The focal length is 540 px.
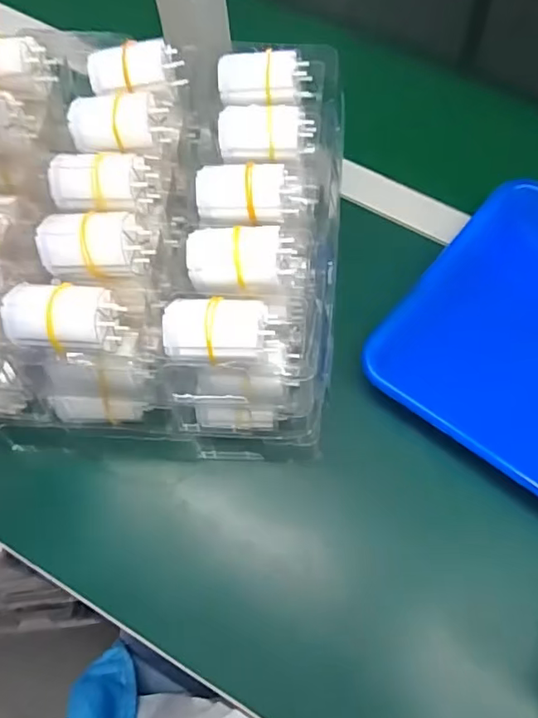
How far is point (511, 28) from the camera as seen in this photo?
125.6cm

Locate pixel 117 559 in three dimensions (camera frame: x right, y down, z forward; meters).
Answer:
(-0.126, 0.173, 0.447)

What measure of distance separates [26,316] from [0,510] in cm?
17.2

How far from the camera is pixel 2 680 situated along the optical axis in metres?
1.116

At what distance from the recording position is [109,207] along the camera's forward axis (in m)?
0.387

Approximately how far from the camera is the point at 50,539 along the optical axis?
0.432 metres

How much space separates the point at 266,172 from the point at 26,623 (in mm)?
845

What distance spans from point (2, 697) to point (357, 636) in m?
1.031

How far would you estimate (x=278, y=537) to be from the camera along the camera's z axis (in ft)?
1.543

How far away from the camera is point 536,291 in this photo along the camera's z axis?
481 mm

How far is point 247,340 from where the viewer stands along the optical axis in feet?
1.047

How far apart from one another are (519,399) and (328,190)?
258 millimetres

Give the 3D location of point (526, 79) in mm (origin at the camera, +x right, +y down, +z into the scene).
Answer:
(621, -650, 1315)

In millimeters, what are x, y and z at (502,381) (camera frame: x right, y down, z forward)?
(224, 25, 491)

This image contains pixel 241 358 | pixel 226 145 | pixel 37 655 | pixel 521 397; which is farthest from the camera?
pixel 37 655

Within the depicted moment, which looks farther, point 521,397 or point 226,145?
point 521,397

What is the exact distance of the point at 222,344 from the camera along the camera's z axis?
1.047 ft

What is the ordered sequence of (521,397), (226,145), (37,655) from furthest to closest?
(37,655)
(521,397)
(226,145)

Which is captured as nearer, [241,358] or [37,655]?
[241,358]

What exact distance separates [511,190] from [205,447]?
1.118 feet

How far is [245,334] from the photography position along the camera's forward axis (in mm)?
319

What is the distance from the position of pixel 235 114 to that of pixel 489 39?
3.856ft

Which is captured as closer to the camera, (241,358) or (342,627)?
(241,358)
